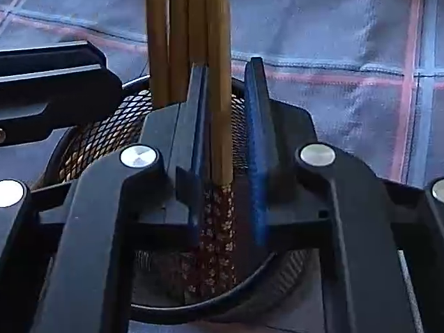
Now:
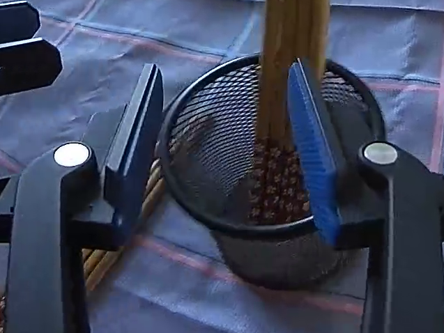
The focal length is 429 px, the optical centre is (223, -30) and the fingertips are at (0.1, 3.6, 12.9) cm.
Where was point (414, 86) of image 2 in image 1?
[373, 78]
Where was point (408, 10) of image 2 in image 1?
out of view
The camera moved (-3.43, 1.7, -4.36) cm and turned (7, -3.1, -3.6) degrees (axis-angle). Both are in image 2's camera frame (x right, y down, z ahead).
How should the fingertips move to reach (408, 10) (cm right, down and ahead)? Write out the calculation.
Match in image 1: out of view, so can't triangulate
Depth by eye ≈ 31.1 cm
Right of the camera ≈ 14.4 cm
Down from the camera ≈ 3.2 cm
Offset = (right, down, depth) - fingertips = (14.4, 3.2, 31.1) - (0.1, 3.6, 12.9) = (14.3, -0.4, 18.2) cm
Between the fingers? no
